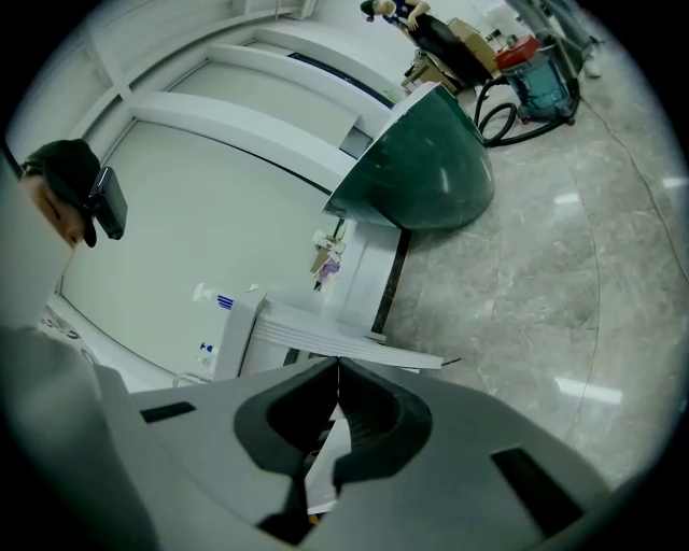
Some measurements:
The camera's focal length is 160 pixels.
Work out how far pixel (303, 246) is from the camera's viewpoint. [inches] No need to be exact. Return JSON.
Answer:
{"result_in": 42}
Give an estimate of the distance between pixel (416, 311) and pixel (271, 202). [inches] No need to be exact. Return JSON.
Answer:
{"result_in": 44}
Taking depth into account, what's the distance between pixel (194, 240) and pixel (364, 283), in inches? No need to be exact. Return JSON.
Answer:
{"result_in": 43}
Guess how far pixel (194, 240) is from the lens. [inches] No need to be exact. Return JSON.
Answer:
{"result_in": 31}
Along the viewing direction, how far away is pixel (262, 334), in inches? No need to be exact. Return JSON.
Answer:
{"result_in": 13}
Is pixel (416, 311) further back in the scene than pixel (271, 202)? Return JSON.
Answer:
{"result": false}
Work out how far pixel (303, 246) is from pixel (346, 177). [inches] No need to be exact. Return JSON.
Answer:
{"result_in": 29}
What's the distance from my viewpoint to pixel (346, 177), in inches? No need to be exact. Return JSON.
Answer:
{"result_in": 15}
